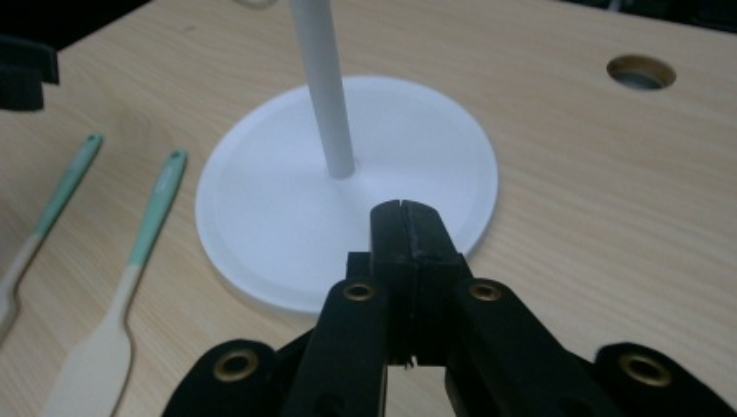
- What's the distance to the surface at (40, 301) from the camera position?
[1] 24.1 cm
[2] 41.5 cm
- 1
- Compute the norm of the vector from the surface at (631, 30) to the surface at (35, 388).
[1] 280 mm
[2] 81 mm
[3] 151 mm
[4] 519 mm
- 4
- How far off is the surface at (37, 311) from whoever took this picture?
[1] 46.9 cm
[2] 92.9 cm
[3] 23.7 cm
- 3
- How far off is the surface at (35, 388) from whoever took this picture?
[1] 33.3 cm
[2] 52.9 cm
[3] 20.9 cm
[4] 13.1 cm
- 3
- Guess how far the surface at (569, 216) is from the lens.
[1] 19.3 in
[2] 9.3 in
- 2
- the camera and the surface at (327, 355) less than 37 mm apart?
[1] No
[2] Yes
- 1
